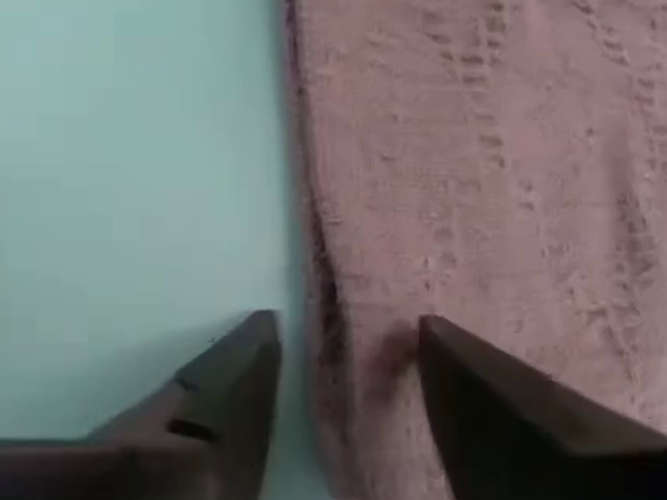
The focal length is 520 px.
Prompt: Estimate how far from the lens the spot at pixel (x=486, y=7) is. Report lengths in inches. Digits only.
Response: 5.0

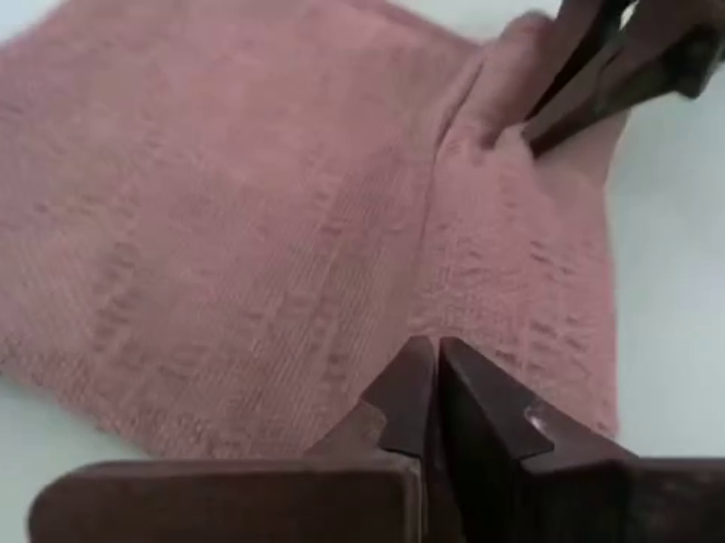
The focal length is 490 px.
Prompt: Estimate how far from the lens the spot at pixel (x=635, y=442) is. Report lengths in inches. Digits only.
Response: 6.8

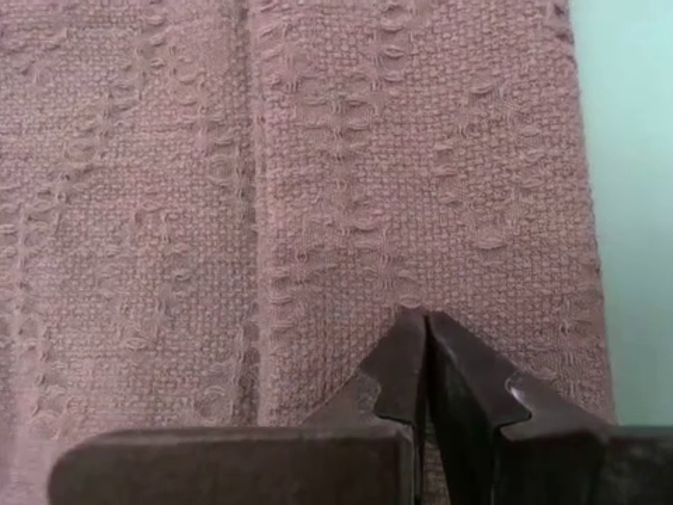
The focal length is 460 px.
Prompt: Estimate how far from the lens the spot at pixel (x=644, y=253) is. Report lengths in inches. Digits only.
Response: 4.2

